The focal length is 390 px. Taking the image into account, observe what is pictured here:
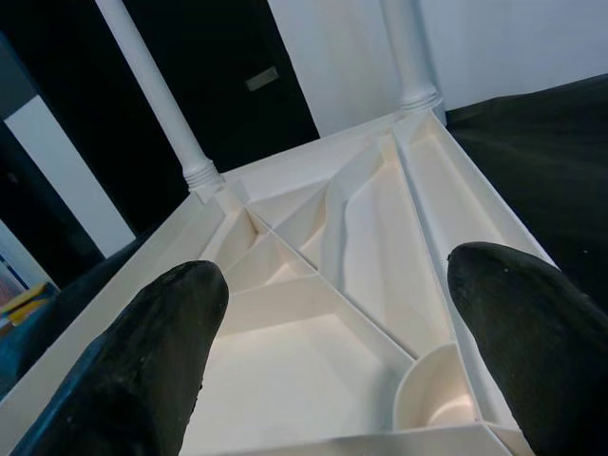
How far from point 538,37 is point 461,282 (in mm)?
428

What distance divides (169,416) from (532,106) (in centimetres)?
52.0

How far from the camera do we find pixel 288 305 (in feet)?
0.801

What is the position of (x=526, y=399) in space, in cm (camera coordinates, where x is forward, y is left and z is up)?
(7.1, -4.2, -3.3)

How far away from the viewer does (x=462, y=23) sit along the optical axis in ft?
1.422

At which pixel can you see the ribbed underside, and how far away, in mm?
(313, 361), 203 mm

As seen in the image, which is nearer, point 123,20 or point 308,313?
point 308,313

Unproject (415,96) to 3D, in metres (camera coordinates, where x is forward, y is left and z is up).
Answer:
(0.475, -0.138, 0.158)

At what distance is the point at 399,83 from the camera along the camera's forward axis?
47.8 cm

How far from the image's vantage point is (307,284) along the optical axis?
245 mm

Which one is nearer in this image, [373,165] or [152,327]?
[152,327]

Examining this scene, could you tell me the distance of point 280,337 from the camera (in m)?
0.230

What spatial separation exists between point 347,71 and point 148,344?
0.504 meters

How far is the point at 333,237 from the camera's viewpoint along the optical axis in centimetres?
30.6

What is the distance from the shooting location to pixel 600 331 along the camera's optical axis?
0.201 ft

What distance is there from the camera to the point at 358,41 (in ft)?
1.603

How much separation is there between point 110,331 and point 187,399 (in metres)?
0.021
